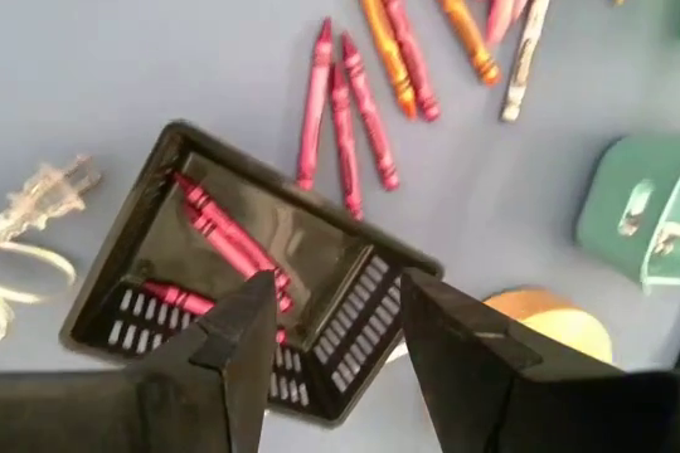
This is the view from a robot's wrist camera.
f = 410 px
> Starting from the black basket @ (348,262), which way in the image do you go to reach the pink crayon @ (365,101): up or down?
Up
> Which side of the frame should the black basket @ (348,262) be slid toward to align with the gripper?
Left
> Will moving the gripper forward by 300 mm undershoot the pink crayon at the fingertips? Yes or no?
No
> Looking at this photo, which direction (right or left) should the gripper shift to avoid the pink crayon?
Left
